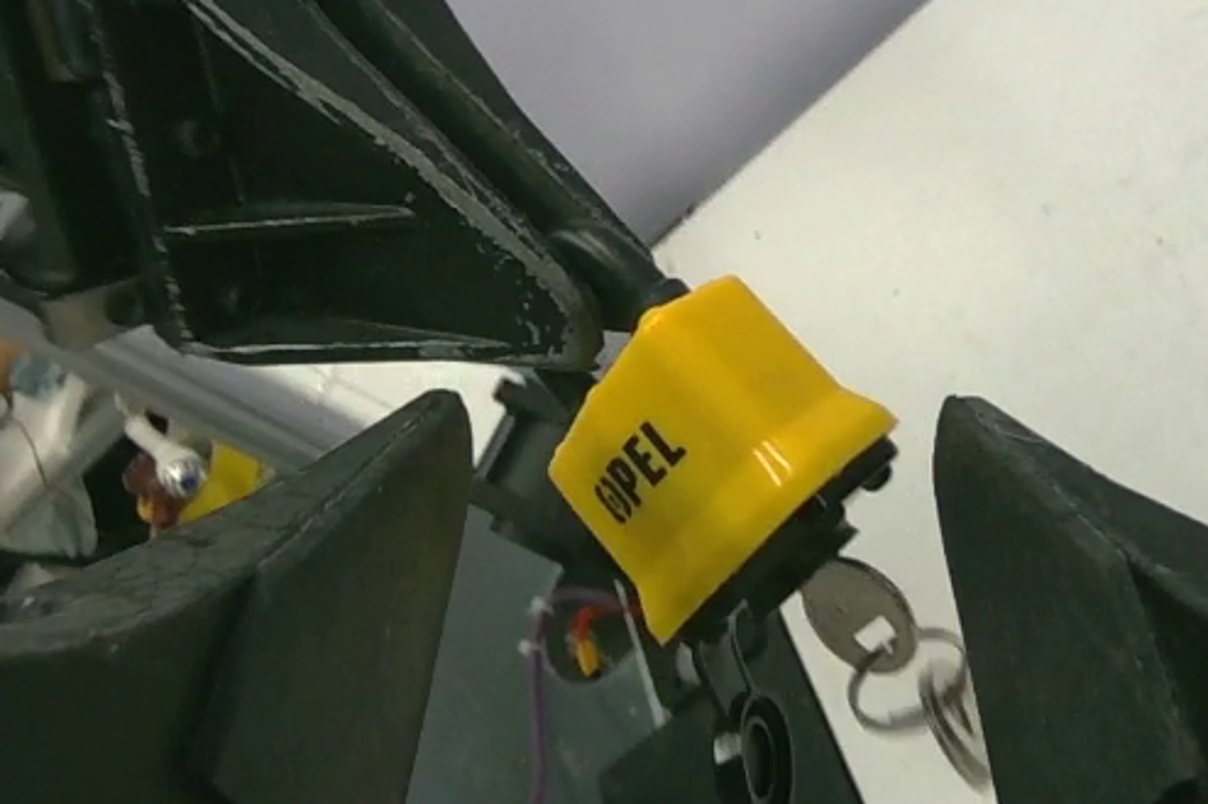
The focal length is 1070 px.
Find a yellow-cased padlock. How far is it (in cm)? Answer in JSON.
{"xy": [717, 431], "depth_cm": 14.0}
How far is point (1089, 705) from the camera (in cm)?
8.8
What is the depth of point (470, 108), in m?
0.18
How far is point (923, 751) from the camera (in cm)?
46.9
